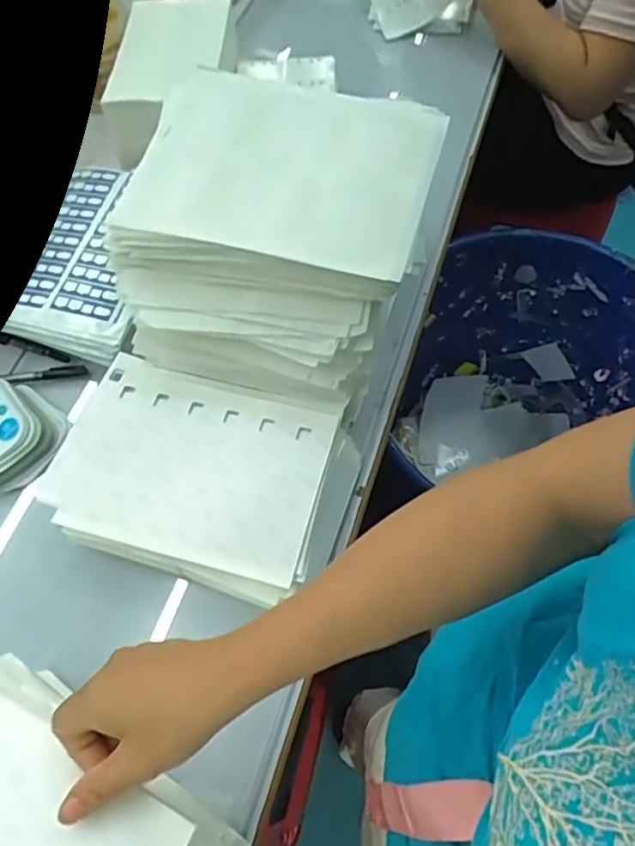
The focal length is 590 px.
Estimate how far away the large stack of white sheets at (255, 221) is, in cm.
60.5
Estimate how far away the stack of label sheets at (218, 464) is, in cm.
58.3
